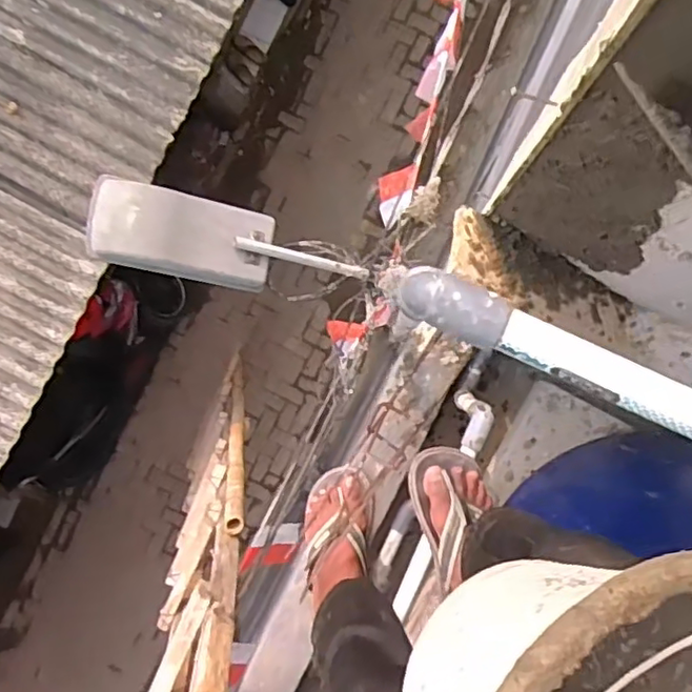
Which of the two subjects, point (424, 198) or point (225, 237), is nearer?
point (225, 237)

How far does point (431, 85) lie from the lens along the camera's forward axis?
1615 millimetres

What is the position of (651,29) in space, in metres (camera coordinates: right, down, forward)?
(0.180, -0.186, 0.390)

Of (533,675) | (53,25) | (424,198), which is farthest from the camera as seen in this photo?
(53,25)

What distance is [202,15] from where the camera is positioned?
1927 mm

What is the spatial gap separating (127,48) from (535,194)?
1.609 meters

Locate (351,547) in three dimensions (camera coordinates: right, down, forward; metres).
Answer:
(0.010, 0.332, 1.089)

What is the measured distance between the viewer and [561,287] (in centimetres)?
99.5

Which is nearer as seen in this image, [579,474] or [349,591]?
[349,591]

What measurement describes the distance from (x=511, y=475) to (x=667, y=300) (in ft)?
1.540

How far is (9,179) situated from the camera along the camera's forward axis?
1935 millimetres

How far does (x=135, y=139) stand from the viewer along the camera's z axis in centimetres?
195.3

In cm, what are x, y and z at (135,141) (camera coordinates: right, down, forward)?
(-62.4, -60.5, 195.5)

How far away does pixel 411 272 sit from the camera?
1.313ft

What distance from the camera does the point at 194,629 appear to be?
1.399 meters

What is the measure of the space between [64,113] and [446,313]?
1889mm

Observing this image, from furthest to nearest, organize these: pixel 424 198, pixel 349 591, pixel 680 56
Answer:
1. pixel 424 198
2. pixel 349 591
3. pixel 680 56

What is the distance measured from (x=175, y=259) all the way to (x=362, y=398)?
0.449 metres

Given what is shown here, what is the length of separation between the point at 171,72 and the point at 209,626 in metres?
1.536

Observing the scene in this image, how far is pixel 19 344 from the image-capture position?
2.014 m

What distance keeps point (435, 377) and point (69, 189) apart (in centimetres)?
136.7

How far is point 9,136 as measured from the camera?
1929 mm

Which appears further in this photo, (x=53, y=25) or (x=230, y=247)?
(x=53, y=25)
